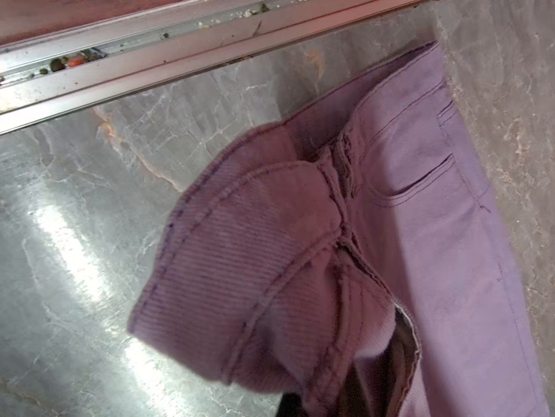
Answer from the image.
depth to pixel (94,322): 22.5 centimeters
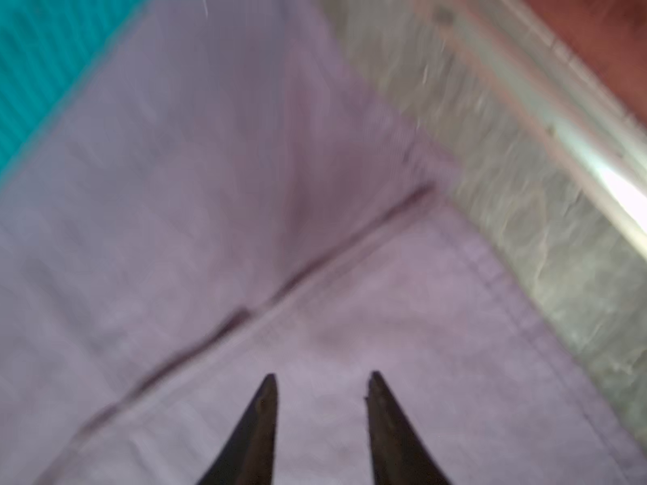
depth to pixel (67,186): 18.2 centimeters
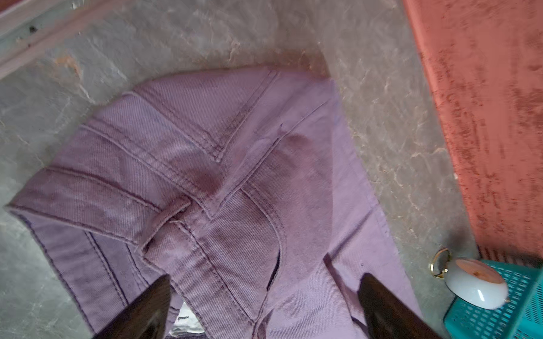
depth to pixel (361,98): 30.5 centimeters
